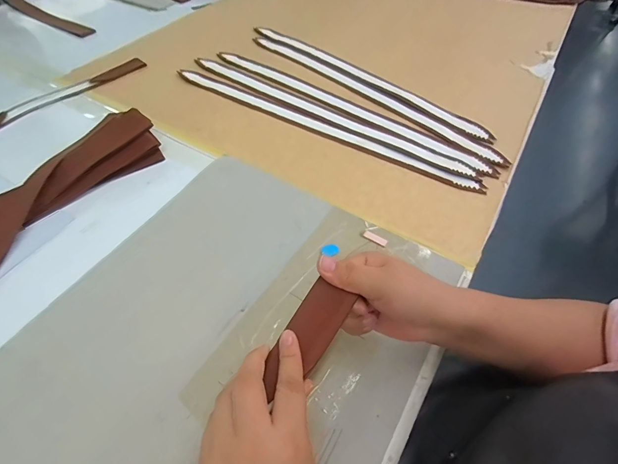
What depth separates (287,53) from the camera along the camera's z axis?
71.0 cm

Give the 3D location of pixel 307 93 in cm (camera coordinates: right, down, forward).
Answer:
(-0.3, -24.7, 61.5)

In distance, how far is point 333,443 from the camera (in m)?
0.296

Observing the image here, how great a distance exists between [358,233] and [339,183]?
0.093m

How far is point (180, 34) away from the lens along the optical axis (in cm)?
76.5

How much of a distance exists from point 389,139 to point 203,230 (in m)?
0.312

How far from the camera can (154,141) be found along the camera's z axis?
0.513m

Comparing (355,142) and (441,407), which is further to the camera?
(355,142)

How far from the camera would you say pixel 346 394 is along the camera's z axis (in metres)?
0.320

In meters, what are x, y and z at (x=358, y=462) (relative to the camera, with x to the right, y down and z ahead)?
(0.041, 0.192, 0.289)

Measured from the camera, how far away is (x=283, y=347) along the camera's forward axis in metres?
0.260

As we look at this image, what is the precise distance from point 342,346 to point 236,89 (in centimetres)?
49.4

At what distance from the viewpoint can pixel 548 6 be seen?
855 mm

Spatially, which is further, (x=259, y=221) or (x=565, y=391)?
(x=259, y=221)

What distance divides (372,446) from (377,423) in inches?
0.74

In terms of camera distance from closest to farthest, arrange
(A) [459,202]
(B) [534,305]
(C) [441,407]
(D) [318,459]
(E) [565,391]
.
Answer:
1. (E) [565,391]
2. (D) [318,459]
3. (B) [534,305]
4. (C) [441,407]
5. (A) [459,202]

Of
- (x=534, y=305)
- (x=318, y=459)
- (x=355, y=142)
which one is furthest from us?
(x=355, y=142)

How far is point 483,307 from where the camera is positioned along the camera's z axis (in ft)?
0.954

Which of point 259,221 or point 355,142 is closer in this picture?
point 259,221

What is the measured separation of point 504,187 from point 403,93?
24.5 cm

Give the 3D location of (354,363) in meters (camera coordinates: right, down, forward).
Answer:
(0.044, 0.127, 0.334)

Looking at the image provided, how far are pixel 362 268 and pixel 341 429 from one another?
146 millimetres

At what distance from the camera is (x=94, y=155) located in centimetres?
47.8
